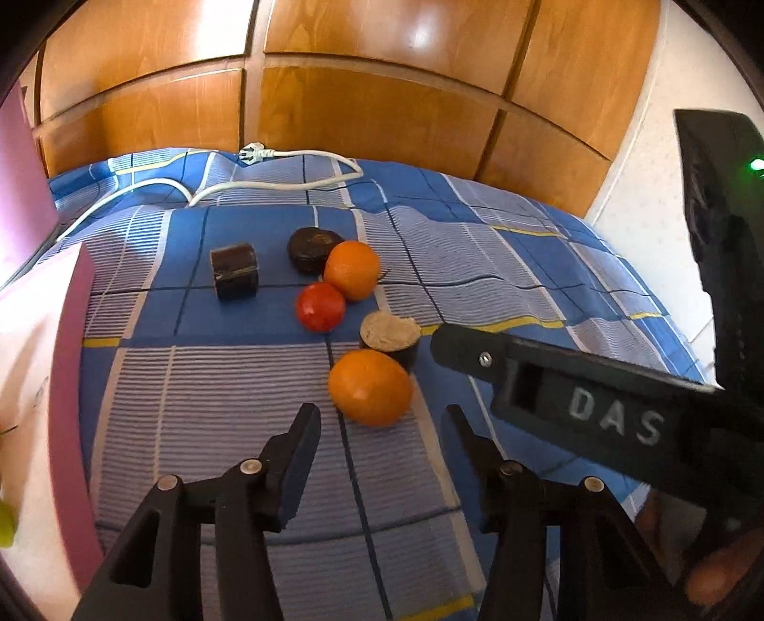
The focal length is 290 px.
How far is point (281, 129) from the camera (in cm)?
31.0
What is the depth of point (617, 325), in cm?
25.0
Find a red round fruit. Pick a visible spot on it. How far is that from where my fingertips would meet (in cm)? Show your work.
Where the fingertips would meet: pixel (378, 409), depth ≈ 13.1 cm
Red round fruit: pixel (319, 307), depth ≈ 15.7 cm
Ahead = object depth − fingertip depth = 15.7 − 13.1 = 2.6 cm
Right of the fingertips ≈ -3.2 cm
Down from the fingertips ≈ -4.9 cm
Distance = √(ahead² + right² + down²) = √(2.6² + (-3.2)² + (-4.9)²) = 6.4 cm
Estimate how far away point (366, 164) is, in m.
0.344
